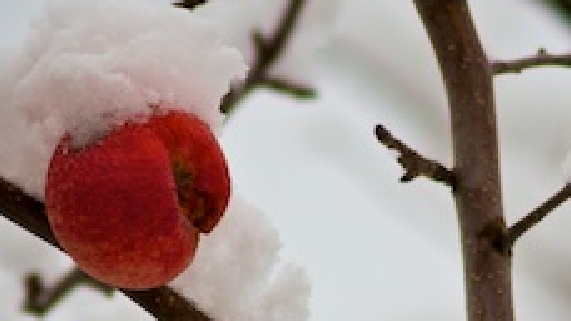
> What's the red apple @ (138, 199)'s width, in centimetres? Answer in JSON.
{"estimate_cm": 6.5}
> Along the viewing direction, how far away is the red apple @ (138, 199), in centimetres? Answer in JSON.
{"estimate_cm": 37.2}
